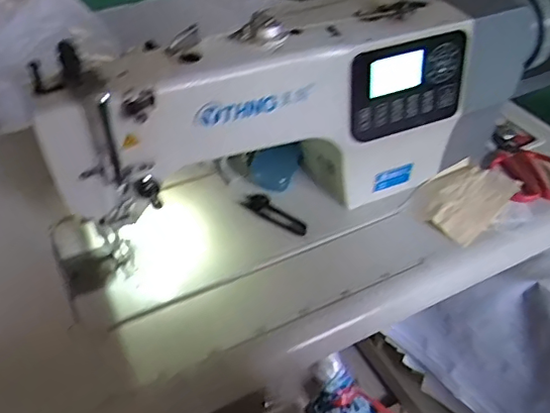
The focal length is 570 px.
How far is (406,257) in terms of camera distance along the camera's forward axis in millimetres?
680

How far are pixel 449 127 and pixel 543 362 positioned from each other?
0.437 metres

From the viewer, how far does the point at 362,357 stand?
137.7 cm

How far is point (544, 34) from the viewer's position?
2.308ft

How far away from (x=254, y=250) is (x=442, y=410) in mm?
732

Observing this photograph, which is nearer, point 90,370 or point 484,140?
point 90,370

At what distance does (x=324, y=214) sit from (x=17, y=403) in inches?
15.60

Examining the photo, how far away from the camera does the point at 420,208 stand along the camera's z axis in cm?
68.7

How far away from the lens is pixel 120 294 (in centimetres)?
61.7

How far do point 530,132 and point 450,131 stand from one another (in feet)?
0.665

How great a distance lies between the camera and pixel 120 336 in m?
0.582

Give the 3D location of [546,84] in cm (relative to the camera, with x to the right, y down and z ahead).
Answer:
(78.7, -35.4, 161.9)

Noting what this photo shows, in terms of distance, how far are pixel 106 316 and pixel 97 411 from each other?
4.05 inches

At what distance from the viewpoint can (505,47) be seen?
75.9 cm

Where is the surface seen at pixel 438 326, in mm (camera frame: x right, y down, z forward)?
(298, 218, 1035)

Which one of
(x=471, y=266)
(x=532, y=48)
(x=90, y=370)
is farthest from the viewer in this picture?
(x=532, y=48)

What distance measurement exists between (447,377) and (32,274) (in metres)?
0.760

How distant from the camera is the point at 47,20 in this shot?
1831 millimetres

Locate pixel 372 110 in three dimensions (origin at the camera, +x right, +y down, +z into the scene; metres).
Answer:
(0.106, -0.104, 0.609)

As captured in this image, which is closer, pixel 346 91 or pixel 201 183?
pixel 346 91

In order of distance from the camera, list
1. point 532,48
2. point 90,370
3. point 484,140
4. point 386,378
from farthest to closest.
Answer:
1. point 386,378
2. point 484,140
3. point 532,48
4. point 90,370

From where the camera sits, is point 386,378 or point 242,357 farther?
point 386,378

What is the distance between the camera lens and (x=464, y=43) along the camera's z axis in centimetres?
62.1
